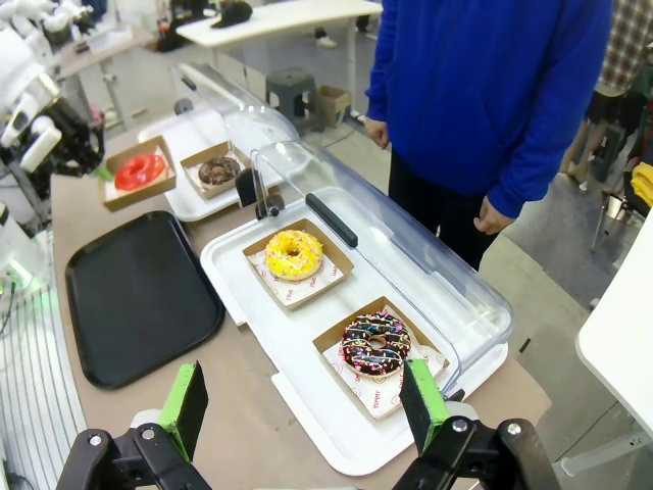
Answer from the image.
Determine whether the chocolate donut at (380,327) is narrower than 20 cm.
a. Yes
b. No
a
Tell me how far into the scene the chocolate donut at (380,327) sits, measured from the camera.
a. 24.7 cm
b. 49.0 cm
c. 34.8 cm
b
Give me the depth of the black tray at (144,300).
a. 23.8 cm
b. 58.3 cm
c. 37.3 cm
b
